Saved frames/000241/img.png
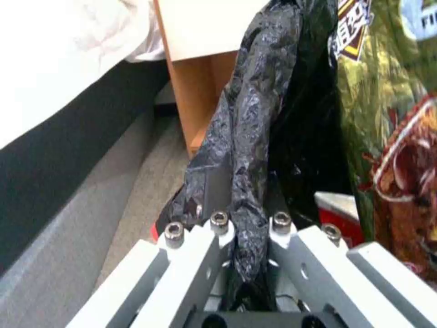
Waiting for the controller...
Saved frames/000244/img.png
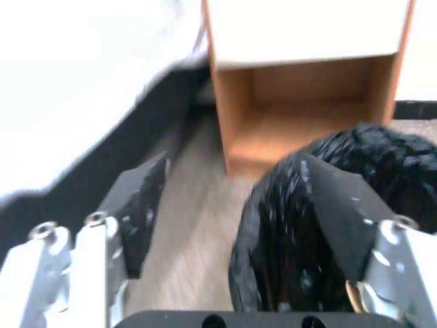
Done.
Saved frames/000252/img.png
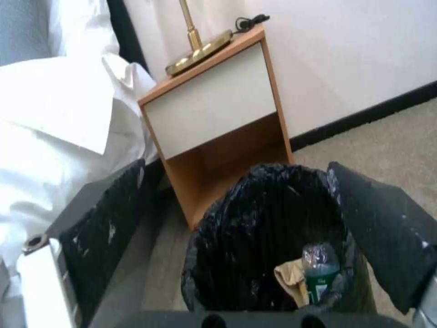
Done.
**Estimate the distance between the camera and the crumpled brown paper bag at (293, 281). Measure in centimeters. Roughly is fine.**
Estimated at 43 cm.

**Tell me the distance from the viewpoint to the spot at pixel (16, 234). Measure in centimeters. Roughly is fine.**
It's 31 cm away.

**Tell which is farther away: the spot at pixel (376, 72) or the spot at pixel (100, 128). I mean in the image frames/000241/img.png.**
the spot at pixel (100, 128)

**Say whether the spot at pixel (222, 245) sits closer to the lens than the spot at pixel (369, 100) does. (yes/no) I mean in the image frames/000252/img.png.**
yes

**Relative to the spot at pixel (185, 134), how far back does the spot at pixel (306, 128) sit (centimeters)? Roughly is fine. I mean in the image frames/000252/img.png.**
By about 25 cm.

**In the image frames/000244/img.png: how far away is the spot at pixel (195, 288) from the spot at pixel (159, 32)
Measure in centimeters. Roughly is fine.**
Approximately 40 cm.

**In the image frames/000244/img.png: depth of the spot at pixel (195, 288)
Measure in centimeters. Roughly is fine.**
It's about 50 cm away.

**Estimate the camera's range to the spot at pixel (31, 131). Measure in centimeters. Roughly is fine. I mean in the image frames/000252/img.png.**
37 cm from the camera.

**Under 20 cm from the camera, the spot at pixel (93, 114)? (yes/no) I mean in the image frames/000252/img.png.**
no

